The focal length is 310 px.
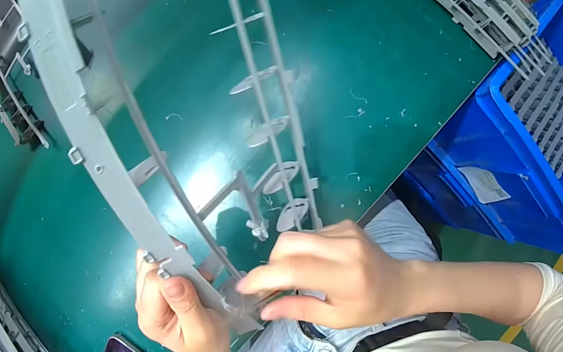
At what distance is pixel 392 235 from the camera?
404 millimetres

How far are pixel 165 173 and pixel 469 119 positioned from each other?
1.525 feet

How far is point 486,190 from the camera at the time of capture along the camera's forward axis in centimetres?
55.3

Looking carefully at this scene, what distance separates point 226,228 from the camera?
0.36m

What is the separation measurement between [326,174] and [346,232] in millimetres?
153

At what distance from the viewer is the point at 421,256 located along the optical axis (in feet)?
1.28

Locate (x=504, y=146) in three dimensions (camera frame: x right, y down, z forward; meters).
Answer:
(0.338, -0.055, 0.390)

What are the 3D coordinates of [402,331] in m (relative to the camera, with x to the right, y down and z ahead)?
(0.123, 0.164, 0.282)

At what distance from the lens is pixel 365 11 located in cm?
35.2

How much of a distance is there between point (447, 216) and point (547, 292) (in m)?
0.69

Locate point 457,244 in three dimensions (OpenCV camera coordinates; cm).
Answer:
(78.1, 30.0, 121.2)

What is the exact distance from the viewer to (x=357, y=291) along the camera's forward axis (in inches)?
6.97

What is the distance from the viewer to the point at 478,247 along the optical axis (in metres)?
1.23

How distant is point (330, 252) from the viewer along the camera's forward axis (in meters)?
0.19

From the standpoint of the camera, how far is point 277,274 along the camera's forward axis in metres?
0.18
